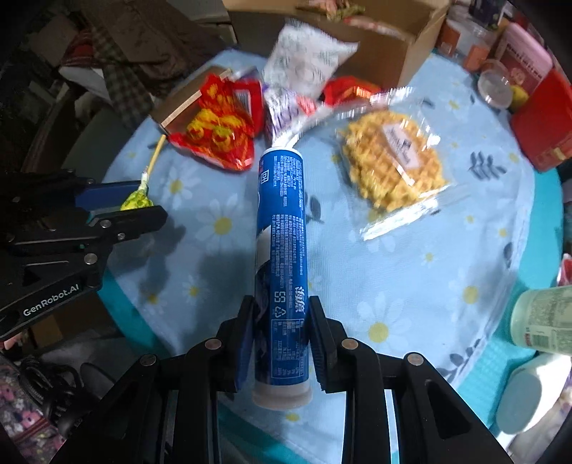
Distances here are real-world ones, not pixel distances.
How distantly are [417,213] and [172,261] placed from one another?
0.211 metres

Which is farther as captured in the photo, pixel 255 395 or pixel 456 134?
pixel 456 134

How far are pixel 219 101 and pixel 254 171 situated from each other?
8.1cm

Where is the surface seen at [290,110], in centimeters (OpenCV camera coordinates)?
(0.7, -10.8, 15.6)

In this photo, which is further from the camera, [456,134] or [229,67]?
[229,67]

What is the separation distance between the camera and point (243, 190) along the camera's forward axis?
183mm

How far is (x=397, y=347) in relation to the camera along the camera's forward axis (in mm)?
139

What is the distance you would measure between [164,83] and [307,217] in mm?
788

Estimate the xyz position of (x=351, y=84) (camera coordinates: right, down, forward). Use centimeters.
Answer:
(6.4, -14.9, 15.8)

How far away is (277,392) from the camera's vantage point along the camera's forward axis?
8.5 centimetres

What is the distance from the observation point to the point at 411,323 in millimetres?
140

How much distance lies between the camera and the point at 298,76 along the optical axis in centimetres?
15.9

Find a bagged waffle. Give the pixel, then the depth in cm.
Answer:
(393,157), 13.8 cm

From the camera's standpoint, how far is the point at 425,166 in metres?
0.133

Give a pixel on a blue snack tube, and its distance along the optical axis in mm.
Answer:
(282, 250), 104 mm

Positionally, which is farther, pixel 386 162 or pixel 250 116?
pixel 250 116

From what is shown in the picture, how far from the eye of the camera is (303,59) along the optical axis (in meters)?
0.146

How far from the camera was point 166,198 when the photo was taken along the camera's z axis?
7.71 inches

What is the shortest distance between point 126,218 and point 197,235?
0.082m
